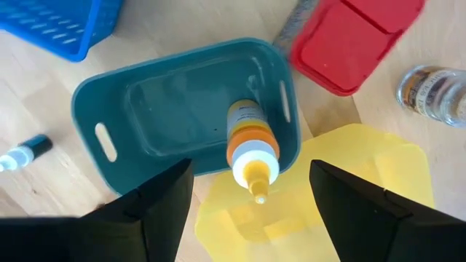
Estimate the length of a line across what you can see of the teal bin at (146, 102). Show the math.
Real size ≈ 15.6 cm
Edges: (79, 130), (296, 100)
Size in pixels = √((296 − 79)² + (130 − 100)²) = 219 px
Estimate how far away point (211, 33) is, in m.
0.202
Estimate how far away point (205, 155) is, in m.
0.229
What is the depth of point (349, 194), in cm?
7.6
